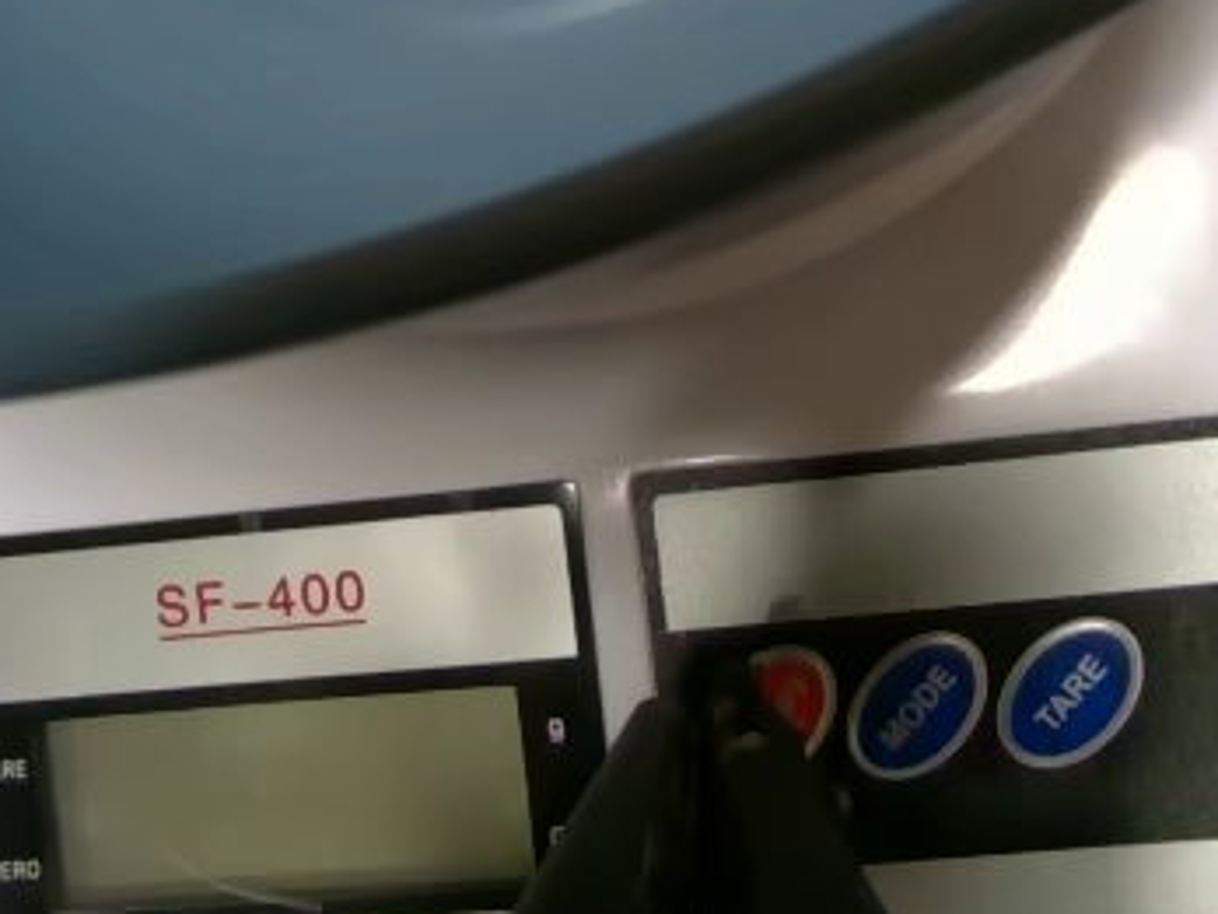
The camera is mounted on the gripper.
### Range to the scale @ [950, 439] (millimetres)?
108

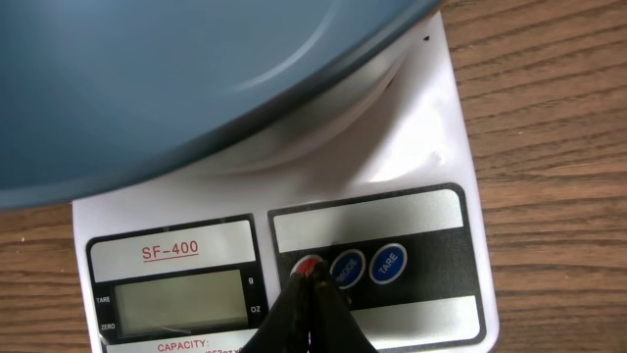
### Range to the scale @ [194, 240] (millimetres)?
118

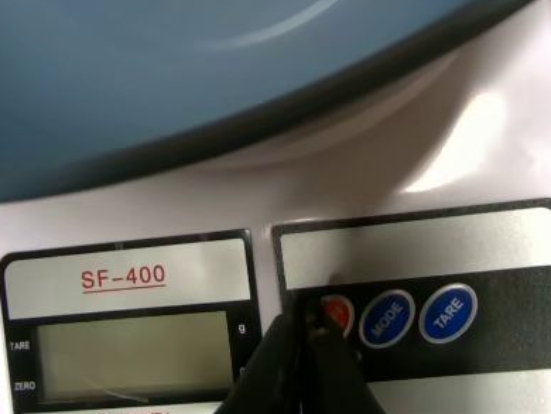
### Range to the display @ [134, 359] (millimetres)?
115

